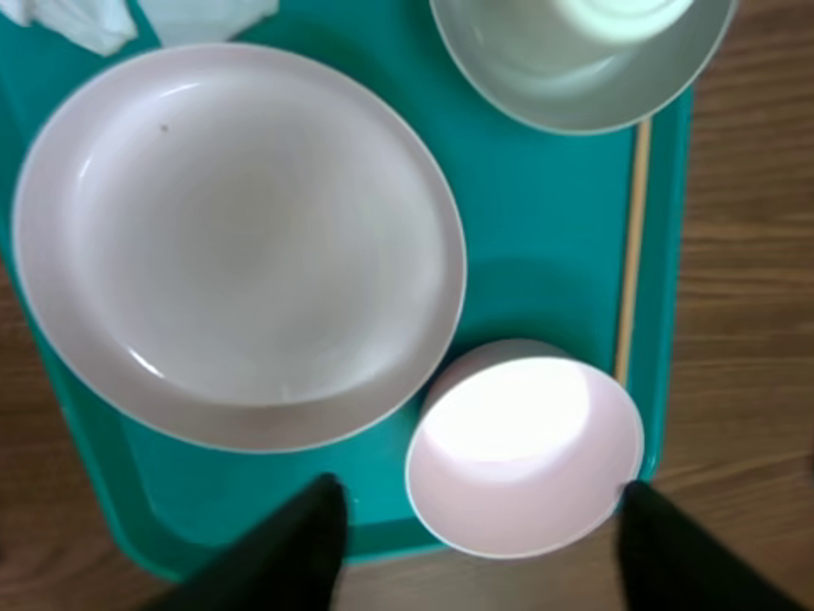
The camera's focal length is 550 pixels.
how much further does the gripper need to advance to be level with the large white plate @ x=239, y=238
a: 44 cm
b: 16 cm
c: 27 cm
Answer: b
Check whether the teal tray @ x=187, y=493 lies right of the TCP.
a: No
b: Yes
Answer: a
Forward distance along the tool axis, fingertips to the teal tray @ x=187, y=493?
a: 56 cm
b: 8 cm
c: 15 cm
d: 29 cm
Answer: c
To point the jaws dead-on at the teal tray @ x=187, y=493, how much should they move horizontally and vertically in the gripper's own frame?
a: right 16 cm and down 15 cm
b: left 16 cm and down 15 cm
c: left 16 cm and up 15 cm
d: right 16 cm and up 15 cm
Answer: b
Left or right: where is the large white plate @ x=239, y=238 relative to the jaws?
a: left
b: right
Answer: a
